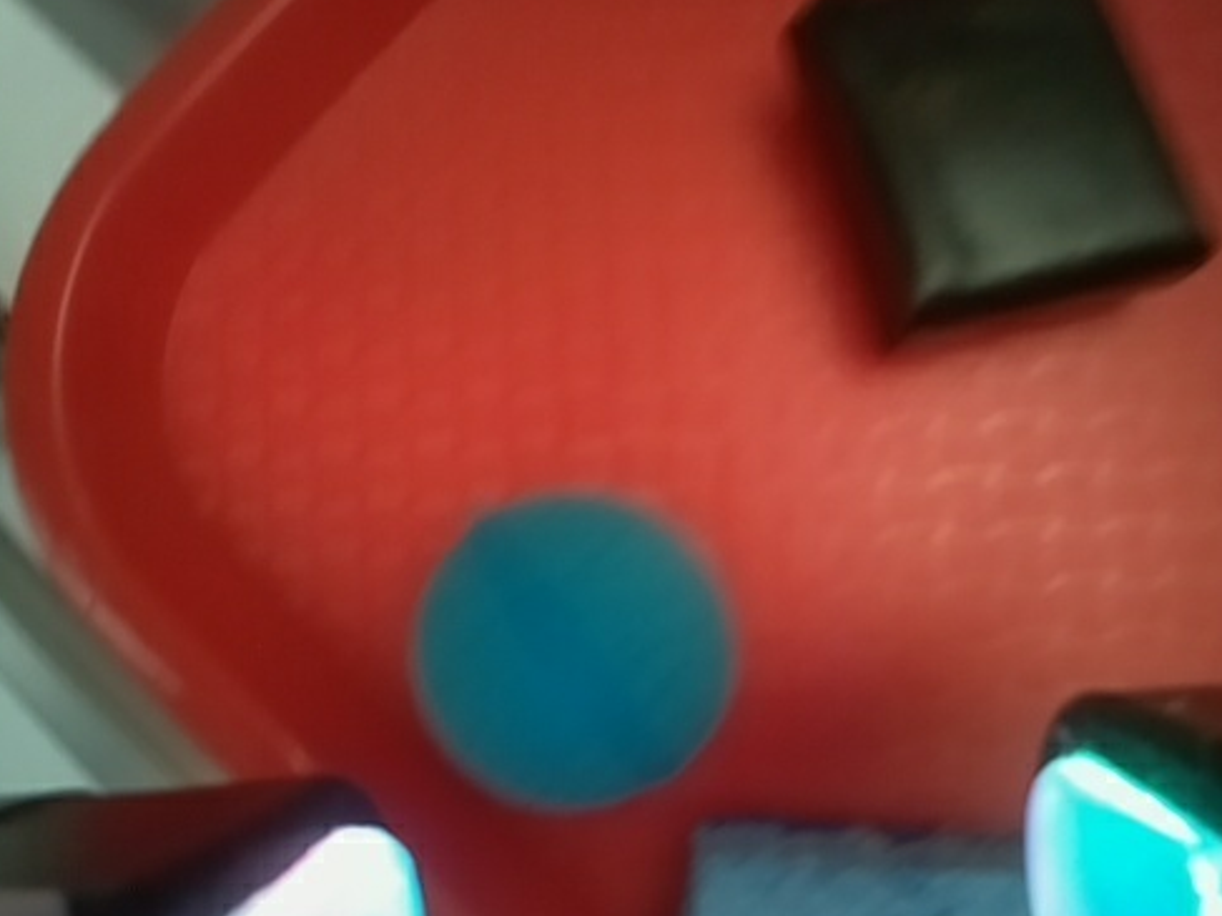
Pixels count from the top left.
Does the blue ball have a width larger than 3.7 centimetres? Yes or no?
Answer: yes
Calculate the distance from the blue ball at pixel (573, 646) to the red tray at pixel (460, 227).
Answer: 6.7 centimetres
